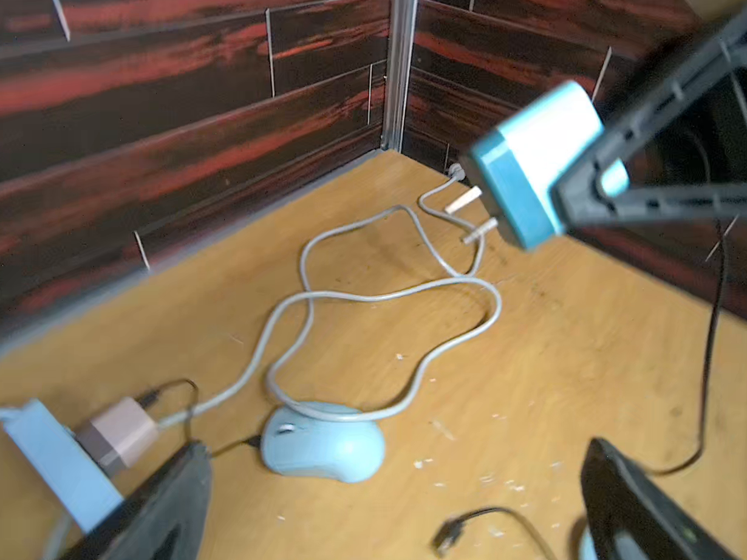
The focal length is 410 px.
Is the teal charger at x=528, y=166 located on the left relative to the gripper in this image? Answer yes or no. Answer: No.
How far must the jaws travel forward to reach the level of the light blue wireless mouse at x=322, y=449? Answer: 16.8 centimetres.
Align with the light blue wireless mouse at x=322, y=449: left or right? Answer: Left.
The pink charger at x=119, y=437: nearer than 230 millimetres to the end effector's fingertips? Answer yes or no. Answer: No.
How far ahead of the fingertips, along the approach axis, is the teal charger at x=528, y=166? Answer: 6.6 centimetres.
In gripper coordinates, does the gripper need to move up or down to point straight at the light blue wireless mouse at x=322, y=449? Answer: Down.
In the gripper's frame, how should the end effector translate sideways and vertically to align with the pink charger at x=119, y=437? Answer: 21.8 centimetres left, then 20.5 centimetres down.
